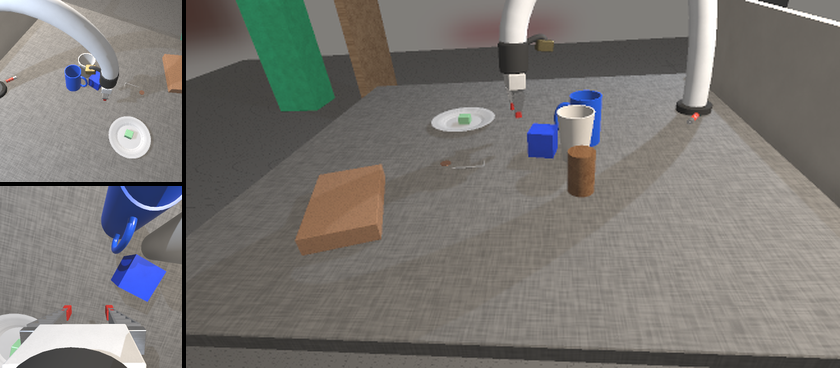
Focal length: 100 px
1. The cup at column 177, row 236 is how far from the camera? Round it. Write numbers in words.
Ten centimetres
2. Camera-wise, the mug at column 135, row 211 or the cube at column 138, row 276, which is closer?
The mug
3. Please tell me the depth of the spot at column 23, row 259 as seen from the camera. Round it. Write numbers in words.
Twenty centimetres
4. distance from camera to the spot at column 138, row 258? Round it. Write numbers in words.
Fifteen centimetres
